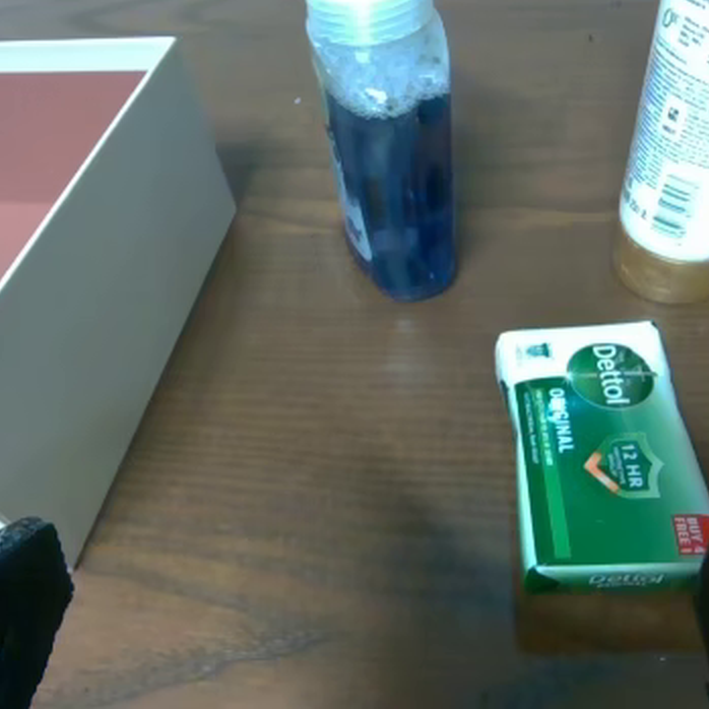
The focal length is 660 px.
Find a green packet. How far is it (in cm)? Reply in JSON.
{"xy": [618, 525], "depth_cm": 17.7}
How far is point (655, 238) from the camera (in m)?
0.25
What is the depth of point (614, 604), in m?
0.19
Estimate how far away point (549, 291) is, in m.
0.27
